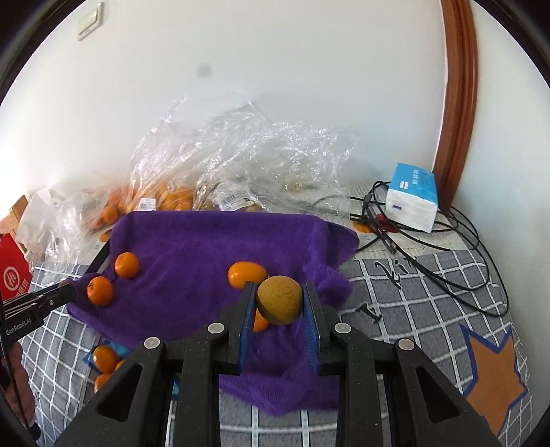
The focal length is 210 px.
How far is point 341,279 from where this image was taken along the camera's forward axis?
19.1 cm

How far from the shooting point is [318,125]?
1.176 ft

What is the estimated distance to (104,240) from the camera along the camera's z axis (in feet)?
1.044

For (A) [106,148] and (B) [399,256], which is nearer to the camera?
(B) [399,256]

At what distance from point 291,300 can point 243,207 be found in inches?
9.07

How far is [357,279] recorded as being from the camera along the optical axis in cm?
23.2

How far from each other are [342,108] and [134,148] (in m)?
0.447

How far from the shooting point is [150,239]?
30.4cm

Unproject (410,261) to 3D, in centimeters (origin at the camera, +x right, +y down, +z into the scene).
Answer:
(18.1, 3.8, 25.0)

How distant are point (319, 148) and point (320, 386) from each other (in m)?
0.281

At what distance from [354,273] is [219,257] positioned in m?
0.174

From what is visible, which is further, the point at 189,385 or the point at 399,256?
the point at 399,256

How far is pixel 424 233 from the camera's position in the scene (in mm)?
292

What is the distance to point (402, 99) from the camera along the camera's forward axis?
310 mm

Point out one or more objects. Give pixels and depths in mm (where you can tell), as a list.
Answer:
- purple towel [192,248]: 288 mm
- red packet [13,275]
- tissue pack [413,201]: 277 mm
- yellow-brown round fruit [278,300]: 104 mm
- oval orange fruit [247,273]: 220 mm

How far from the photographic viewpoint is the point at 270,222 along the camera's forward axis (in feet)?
0.925

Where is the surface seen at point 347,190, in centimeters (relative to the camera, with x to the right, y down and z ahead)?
(11.5, -7.3, 34.0)

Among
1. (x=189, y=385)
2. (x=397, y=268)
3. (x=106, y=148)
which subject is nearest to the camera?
(x=189, y=385)
